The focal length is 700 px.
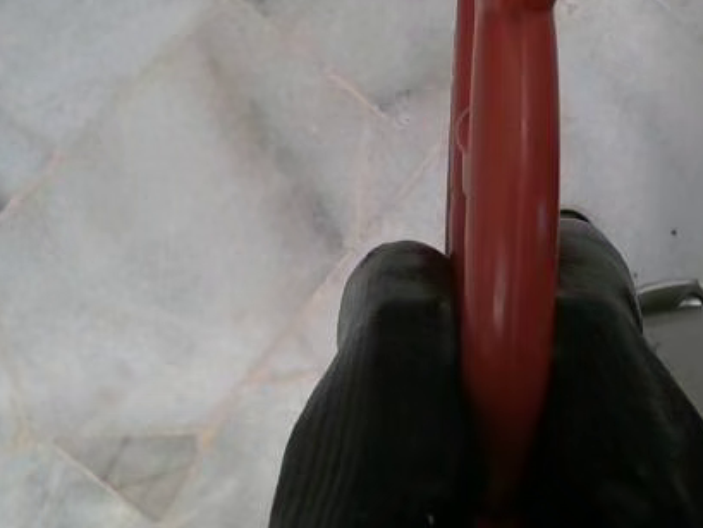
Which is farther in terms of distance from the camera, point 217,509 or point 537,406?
point 217,509

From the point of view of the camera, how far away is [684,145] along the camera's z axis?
23.75 inches

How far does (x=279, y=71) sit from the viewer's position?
663mm

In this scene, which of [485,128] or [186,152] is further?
[186,152]

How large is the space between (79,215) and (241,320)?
19.0 centimetres

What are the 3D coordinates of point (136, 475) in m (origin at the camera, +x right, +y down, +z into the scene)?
(-0.209, 0.208, 0.728)

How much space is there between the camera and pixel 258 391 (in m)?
0.69

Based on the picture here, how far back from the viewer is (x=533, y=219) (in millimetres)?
59

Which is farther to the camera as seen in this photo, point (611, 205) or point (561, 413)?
point (611, 205)

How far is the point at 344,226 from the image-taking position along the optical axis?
66.5 cm

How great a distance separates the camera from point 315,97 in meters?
0.66

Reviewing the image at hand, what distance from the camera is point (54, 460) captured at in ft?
2.44

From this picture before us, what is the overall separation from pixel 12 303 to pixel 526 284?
75.7cm

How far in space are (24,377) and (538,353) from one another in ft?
2.50

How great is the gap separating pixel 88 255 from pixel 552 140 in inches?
27.83

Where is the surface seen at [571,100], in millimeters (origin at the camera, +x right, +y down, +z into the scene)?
(202, -150, 616)

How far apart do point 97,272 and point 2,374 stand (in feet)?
0.47

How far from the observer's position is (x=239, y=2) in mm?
664

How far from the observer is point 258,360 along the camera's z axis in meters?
0.69

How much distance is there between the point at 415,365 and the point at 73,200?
70.9 cm

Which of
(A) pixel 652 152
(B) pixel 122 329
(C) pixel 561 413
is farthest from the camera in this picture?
(B) pixel 122 329

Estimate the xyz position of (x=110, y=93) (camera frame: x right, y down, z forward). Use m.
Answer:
(-0.230, -0.165, 0.695)

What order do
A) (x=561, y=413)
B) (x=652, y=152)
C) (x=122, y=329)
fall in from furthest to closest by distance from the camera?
(x=122, y=329)
(x=652, y=152)
(x=561, y=413)
